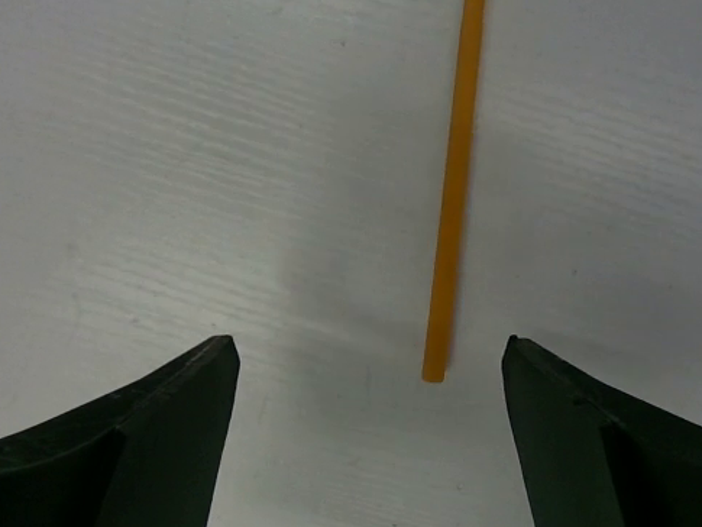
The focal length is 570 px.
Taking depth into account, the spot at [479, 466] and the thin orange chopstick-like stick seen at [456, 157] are 10.2 centimeters apart.
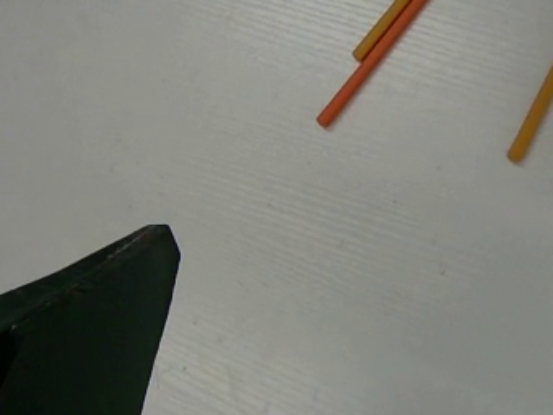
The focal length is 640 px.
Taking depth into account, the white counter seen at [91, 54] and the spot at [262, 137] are 12.4 centimeters apart.
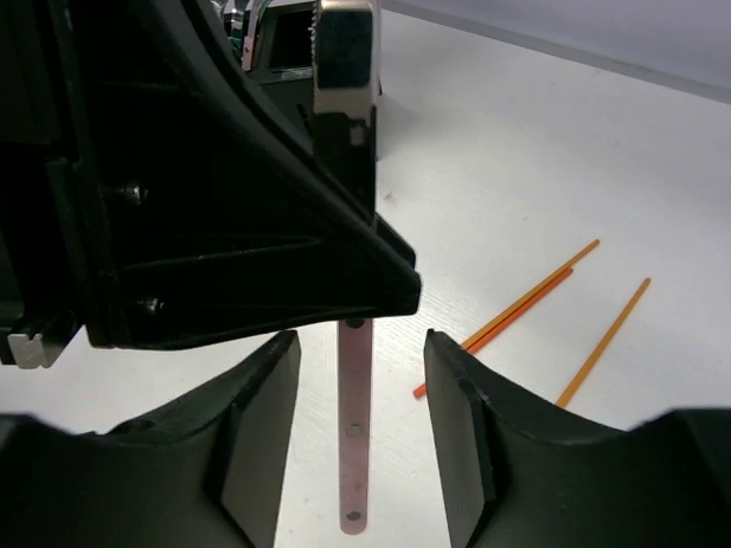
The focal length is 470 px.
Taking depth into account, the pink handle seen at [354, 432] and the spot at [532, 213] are 37.0 centimeters apart.
